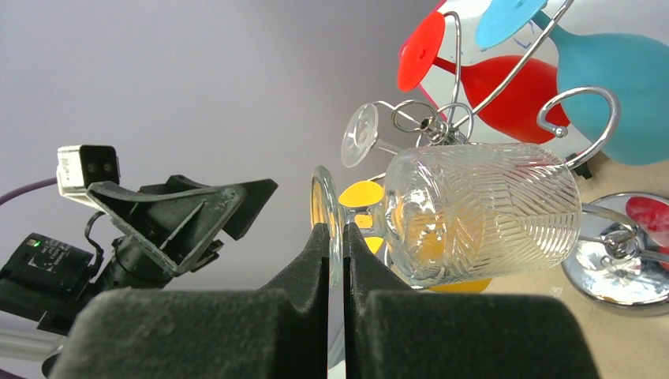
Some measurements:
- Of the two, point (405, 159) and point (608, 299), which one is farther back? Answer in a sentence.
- It would be point (608, 299).
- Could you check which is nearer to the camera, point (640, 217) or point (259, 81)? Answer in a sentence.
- That would be point (640, 217).
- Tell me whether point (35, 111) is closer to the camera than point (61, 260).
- nope
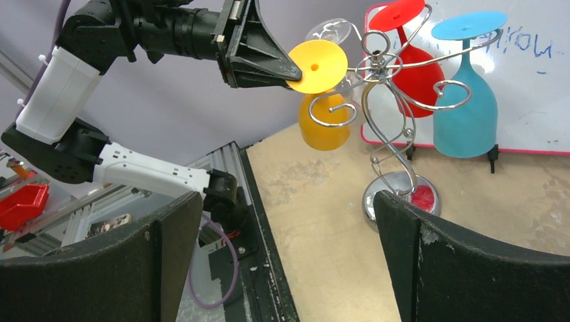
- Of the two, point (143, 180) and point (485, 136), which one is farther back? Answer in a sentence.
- It would be point (143, 180).
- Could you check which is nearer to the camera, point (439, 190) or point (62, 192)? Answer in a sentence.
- That would be point (439, 190).
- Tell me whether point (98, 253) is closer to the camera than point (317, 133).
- yep
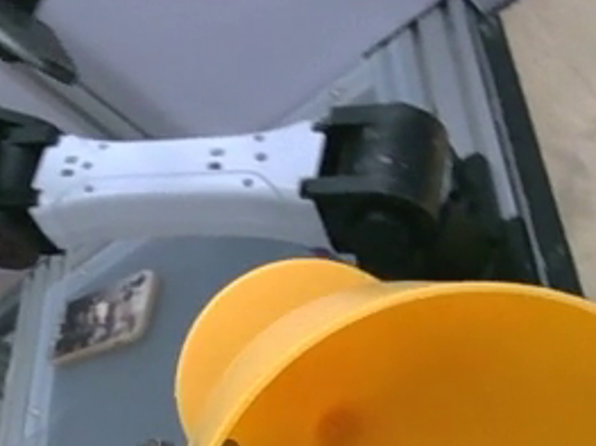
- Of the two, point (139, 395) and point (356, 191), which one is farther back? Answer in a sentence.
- It would be point (139, 395).
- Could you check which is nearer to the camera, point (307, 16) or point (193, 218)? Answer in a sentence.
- That would be point (193, 218).
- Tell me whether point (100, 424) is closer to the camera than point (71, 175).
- nope
